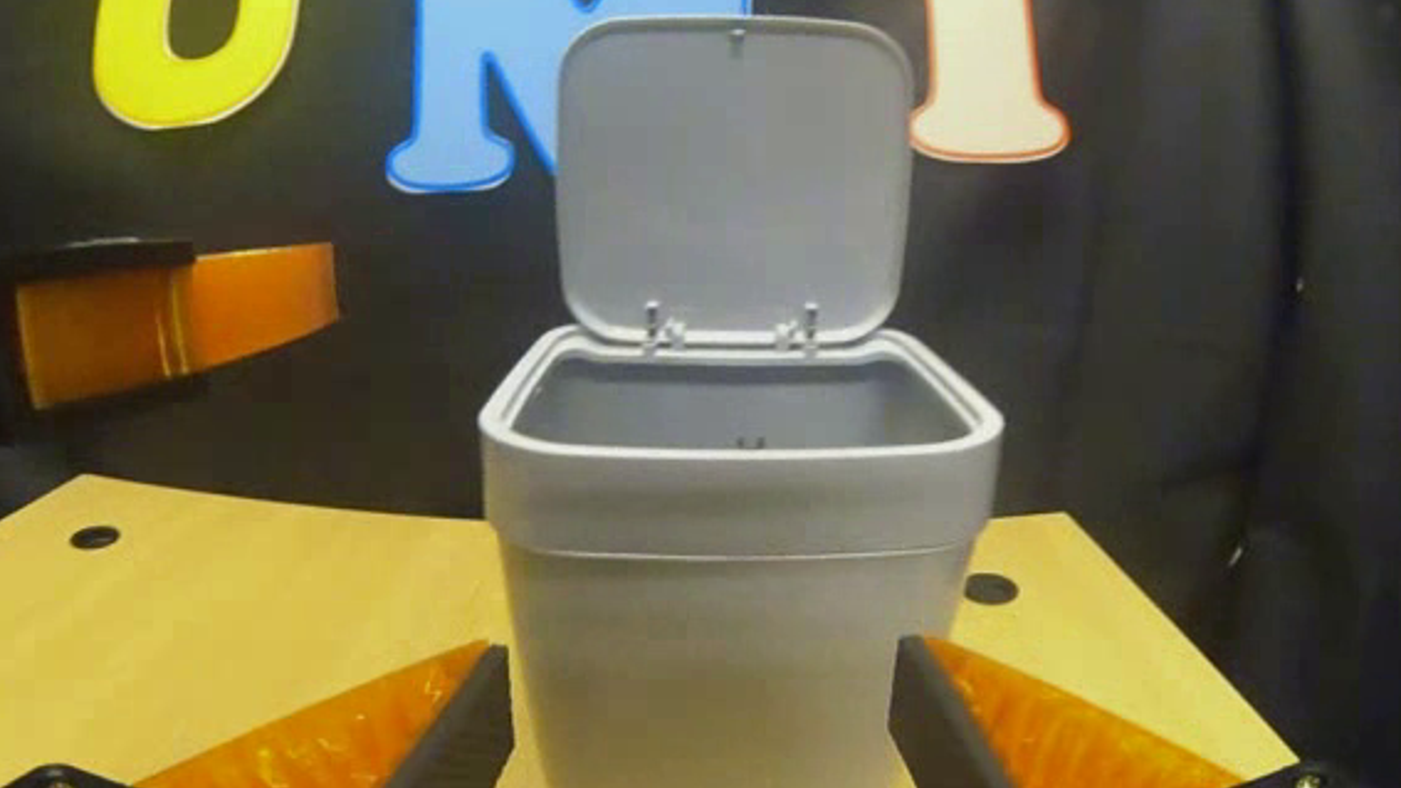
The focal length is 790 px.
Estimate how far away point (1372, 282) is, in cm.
59.1
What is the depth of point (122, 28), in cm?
59.8
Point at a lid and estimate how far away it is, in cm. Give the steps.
Pixel: (732, 188)
Opposite edges: (557, 175), (908, 185)
Span in pixels = √((908 - 557)² + (185 - 175)²) = 351 px
True span ≈ 19.5 cm
Distance = focal length × true span / span in pixels = 790 × 19.5 / 351 = 43.9 cm
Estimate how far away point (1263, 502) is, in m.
0.73
